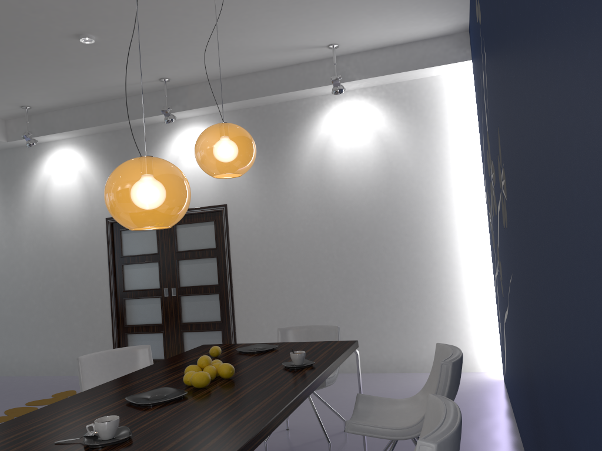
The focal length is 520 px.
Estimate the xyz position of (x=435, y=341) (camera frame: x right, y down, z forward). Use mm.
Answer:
(1441, 1245, 5591)

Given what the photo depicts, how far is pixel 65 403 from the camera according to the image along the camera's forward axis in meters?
2.35

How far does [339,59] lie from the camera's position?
5697 millimetres

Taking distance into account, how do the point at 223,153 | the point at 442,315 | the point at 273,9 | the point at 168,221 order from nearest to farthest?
1. the point at 168,221
2. the point at 223,153
3. the point at 273,9
4. the point at 442,315

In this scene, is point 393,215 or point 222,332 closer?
point 393,215

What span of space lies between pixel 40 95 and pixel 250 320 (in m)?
3.66

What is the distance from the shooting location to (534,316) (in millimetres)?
2146

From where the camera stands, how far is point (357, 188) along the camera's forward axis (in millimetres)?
5895

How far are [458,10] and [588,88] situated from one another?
14.2 feet

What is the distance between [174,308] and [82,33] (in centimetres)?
337

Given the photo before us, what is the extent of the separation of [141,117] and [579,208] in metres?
6.02

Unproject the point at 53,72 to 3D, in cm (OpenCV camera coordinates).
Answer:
(-262, -162, 552)

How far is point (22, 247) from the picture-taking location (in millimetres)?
7296

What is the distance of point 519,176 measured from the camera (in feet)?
7.10

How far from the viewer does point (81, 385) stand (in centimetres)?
345

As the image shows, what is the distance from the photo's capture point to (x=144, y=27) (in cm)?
465

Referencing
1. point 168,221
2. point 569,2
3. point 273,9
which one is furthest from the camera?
point 273,9

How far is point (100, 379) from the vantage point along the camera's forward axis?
3.56 meters

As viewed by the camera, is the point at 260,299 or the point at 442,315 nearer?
the point at 442,315

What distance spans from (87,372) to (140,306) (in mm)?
3292

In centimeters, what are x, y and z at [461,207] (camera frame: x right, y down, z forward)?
(171, -19, 555)

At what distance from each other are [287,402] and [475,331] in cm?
391

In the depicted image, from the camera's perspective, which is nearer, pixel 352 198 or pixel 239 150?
pixel 239 150
